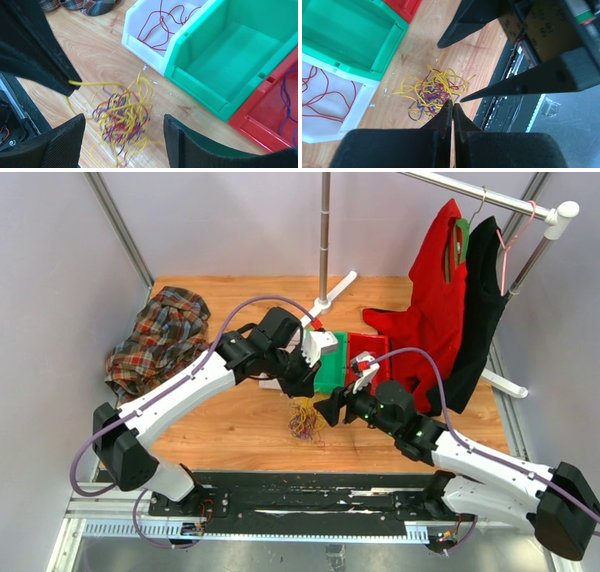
gripper to the empty green bin at (x=187, y=76): go left or go right? -> right
How far would the fingers have to move in a straight line to touch the red bin at (x=260, y=129), in cm? Roughly is fine. Leave out the unit. -> 18
After a 20 centimeters push forward along its pointing axis, is the end effector still shy of the empty green bin at (x=187, y=76)? Write 1 for yes and 0 for no. -> 0
